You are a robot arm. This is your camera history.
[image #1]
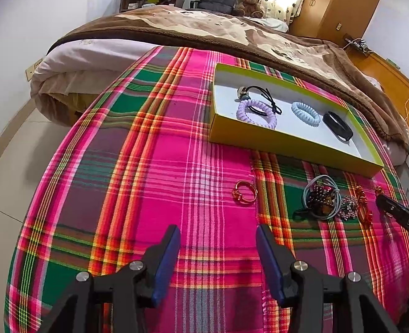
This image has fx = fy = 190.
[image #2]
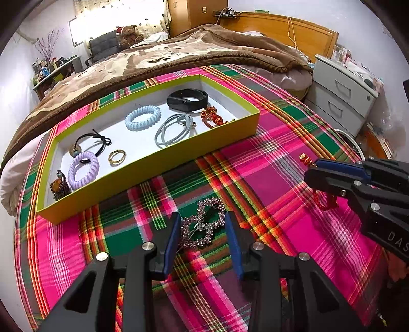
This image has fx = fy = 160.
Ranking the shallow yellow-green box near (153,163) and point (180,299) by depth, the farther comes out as the shallow yellow-green box near (153,163).
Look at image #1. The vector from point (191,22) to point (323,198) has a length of 102 cm.
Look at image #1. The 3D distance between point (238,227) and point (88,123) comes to 18 cm.
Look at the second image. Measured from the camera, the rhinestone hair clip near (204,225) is 12 cm away.
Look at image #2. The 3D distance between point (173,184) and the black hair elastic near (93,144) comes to 15 cm.
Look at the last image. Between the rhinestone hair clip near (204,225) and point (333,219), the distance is 13 cm.
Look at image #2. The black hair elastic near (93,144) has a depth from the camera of 19 cm.
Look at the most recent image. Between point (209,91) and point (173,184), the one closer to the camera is point (173,184).
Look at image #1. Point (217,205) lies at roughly 15 cm from the camera.
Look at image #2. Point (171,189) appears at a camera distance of 14 cm.
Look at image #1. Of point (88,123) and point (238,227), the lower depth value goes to point (238,227).
